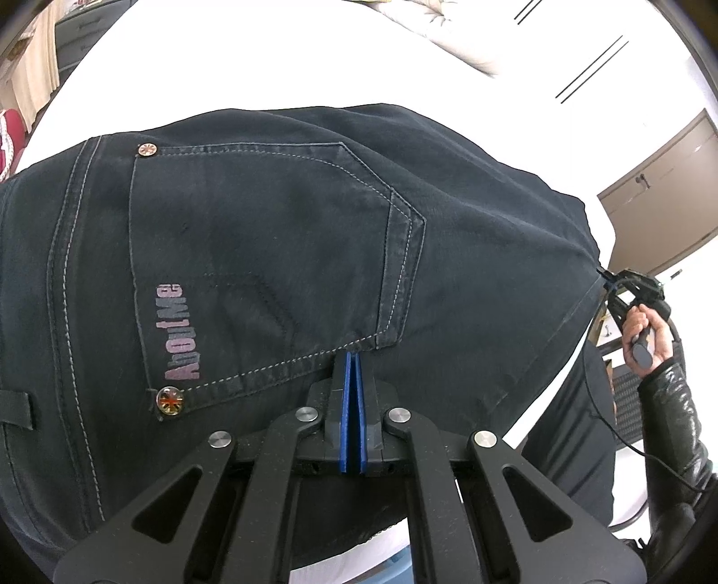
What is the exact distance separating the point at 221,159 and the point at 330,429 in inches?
5.33

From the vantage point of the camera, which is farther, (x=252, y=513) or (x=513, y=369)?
(x=513, y=369)

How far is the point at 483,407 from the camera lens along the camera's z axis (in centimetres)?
14.0

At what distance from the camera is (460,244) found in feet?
0.533

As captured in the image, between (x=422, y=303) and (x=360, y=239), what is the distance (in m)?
0.048

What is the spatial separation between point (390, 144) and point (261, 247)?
0.112 meters

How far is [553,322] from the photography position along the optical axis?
171 millimetres

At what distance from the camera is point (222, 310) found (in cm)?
11.5

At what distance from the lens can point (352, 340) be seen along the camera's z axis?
13.4 centimetres

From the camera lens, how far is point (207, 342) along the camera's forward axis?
0.110 metres

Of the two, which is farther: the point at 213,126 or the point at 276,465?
the point at 213,126

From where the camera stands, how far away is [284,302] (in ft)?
0.411

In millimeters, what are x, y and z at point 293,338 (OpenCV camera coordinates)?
(-25, 21, 125)

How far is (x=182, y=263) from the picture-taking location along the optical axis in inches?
4.31

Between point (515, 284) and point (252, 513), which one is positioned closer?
point (252, 513)

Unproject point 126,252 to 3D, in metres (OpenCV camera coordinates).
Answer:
(-0.103, -0.018, 0.098)

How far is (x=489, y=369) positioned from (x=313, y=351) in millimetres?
107

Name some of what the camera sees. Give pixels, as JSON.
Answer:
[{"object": "white bed sheet", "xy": [278, 59]}]
